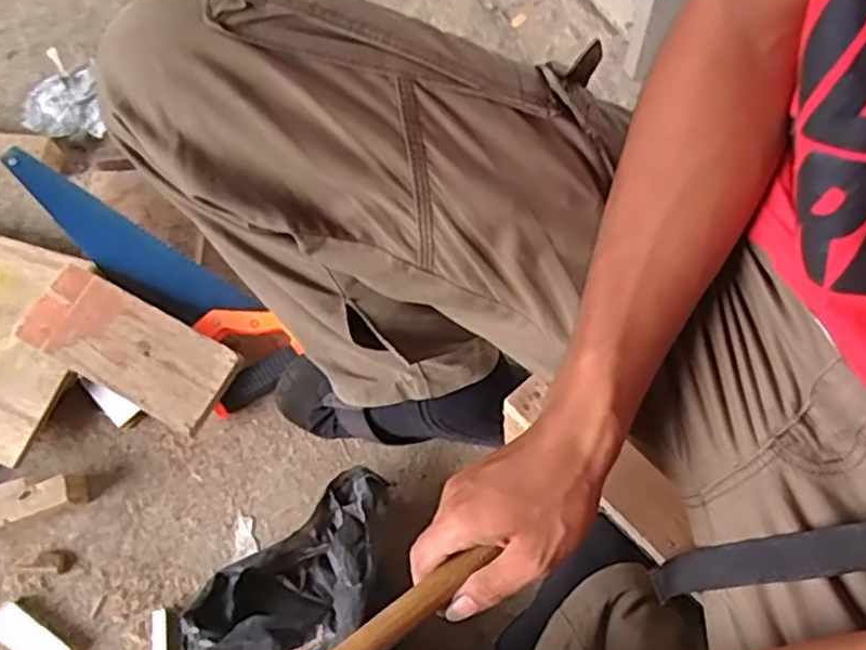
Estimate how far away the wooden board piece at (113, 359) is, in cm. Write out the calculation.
Opposite edges: (40, 296), (218, 399)
Real size ≈ 21.9 cm
Size in pixels = sqrt((218 - 40)^2 + (399 - 296)^2) = 206 px
Focal length ≈ 720 px
Distance = focal length * real size / size in pixels = 720 * 21.9 / 206 = 76.5 cm
